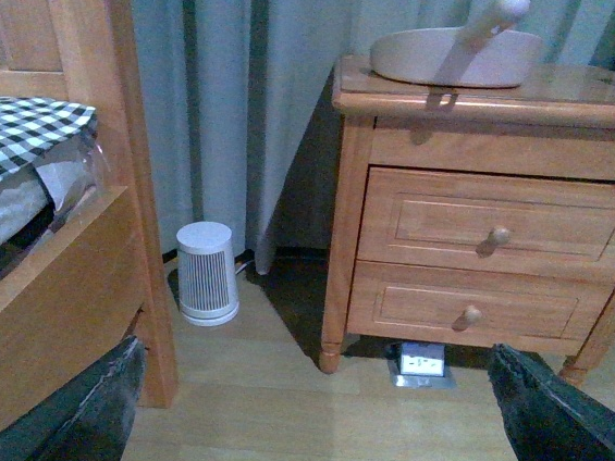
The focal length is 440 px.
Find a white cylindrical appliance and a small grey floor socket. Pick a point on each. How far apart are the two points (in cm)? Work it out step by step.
White cylindrical appliance: at (205, 273), depth: about 86.6 cm
Small grey floor socket: at (422, 362), depth: about 80.9 cm
Difference in the image plane: about 44.7 cm
Depth difference = 86.6 - 80.9 = 5.7 cm
Distance = sqrt(difference in the image plane^2 + depth difference^2) = sqrt(44.7^2 + 5.7^2) = 45.1 cm
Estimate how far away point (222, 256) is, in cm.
86.1
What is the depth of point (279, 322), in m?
0.951
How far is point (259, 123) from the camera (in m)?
0.890
